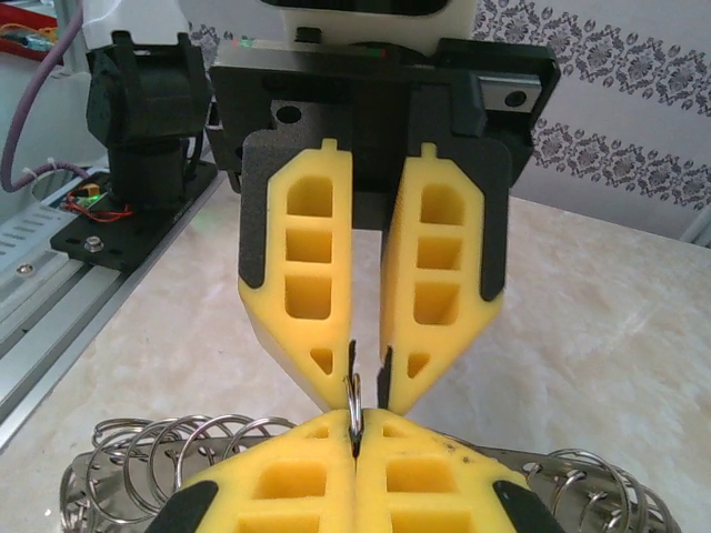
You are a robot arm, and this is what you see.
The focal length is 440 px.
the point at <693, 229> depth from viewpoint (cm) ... 71.2
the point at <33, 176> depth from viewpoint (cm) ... 40.6
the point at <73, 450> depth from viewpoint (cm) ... 23.5
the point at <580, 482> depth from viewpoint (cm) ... 21.8
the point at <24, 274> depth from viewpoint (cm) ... 32.1
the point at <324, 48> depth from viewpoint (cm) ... 11.6
